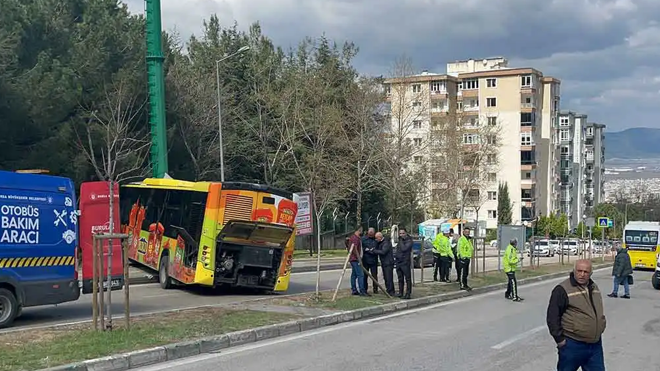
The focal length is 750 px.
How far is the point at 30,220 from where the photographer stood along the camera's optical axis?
1334cm

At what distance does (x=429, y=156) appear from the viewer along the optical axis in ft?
180

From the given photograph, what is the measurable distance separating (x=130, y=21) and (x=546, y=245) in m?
40.2

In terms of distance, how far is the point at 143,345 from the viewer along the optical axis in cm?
1080

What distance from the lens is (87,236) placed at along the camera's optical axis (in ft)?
51.4

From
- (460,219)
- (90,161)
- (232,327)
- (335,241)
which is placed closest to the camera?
(232,327)

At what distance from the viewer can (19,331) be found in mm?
12084

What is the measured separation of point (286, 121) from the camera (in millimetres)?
49285

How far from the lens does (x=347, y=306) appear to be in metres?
17.0

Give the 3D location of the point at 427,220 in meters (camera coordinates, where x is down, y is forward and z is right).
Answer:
(2.72, 57.57, 7.49)

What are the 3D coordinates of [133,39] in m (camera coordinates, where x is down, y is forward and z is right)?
(-7.33, 37.66, -9.83)

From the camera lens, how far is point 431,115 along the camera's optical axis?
56.9m

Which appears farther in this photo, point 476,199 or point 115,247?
point 476,199

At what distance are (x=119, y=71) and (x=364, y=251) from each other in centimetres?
1903

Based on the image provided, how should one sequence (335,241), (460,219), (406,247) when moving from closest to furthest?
(406,247) < (460,219) < (335,241)

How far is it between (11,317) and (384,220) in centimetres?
4649

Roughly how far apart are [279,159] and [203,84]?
302 inches

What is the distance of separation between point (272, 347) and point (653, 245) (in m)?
35.4

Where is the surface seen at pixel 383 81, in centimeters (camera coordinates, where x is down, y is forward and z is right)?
(-717, 5207, 368)

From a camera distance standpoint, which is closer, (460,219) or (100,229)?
(100,229)

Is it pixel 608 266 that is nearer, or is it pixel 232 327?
pixel 232 327

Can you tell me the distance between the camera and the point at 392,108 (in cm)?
5061

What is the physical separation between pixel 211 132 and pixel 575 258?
102 feet
